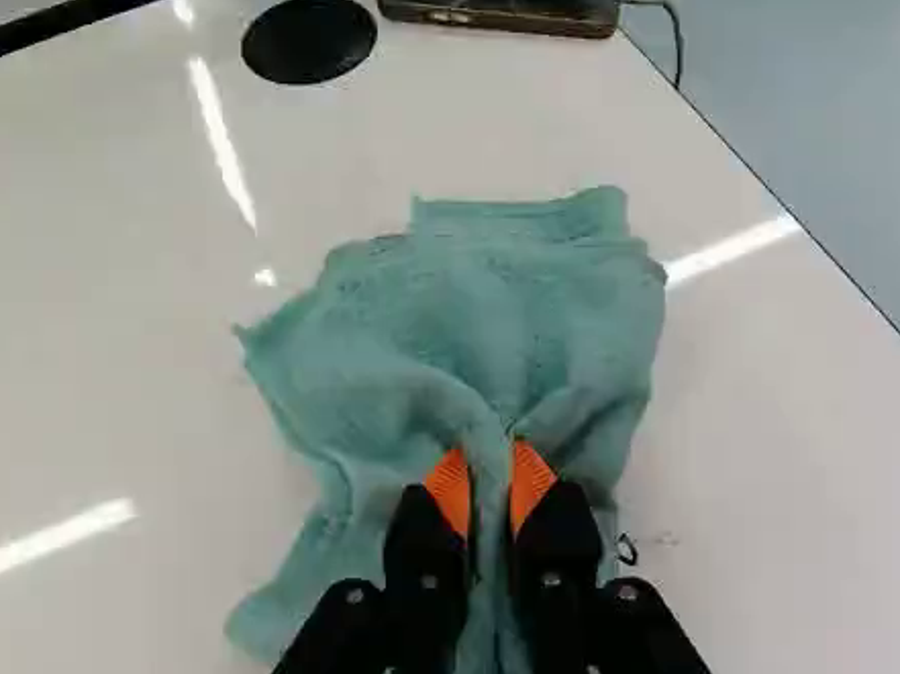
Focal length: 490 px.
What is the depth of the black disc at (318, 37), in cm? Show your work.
True span ≈ 8.8 cm
Endpoints: (244, 47), (376, 31)
Span in the image = √((376 − 244)² + (47 − 31)²) = 133 px
Distance = focal length × true span ÷ span in the image = 490 × 8.8 ÷ 133 = 32.4 cm
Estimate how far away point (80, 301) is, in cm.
25.1
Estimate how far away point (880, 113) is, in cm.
138.0
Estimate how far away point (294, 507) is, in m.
0.210
